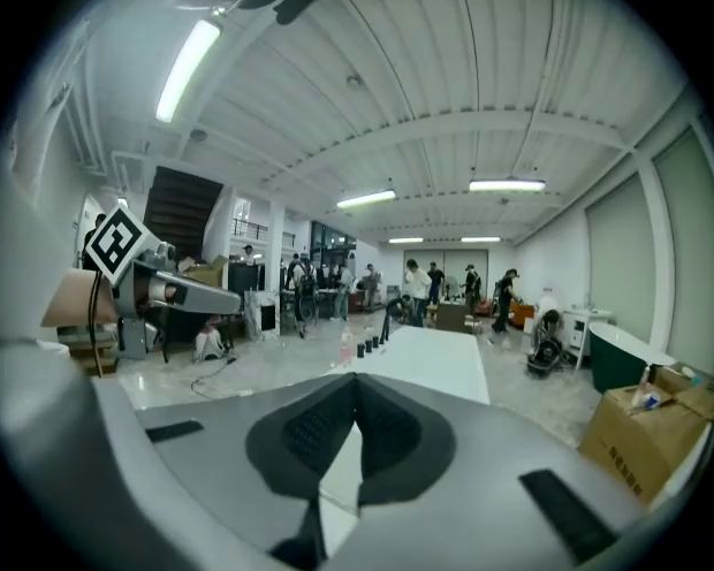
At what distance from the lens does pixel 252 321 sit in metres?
2.624

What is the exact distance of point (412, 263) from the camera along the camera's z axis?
132.06 inches

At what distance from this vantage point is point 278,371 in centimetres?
179.2

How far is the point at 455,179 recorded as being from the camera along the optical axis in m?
2.550

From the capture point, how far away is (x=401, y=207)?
3948 millimetres

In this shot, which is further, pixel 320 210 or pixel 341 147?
pixel 320 210

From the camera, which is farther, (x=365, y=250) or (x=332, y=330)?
(x=365, y=250)

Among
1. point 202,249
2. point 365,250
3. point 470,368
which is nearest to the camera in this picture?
point 470,368

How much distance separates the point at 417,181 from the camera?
2.829 m

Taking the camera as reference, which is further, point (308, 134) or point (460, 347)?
point (308, 134)

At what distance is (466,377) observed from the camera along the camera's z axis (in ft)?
2.530

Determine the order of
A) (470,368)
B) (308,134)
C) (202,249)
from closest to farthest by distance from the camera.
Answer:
(470,368) < (308,134) < (202,249)

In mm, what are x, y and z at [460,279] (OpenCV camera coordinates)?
(3332, -214, 5115)

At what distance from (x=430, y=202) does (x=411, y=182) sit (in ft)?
2.758

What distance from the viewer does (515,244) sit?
14.199 ft

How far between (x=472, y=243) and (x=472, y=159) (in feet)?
11.691

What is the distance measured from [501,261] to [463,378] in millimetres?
5688

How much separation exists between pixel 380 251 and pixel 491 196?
3682 millimetres

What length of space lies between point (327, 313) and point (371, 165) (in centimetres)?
386.7

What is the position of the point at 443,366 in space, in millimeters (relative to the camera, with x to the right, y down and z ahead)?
(525, 491, 923)

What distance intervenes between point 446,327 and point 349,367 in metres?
2.325

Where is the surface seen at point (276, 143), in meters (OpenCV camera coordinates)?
(-1.131, -2.007, 1.928)

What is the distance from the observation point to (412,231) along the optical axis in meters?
5.189
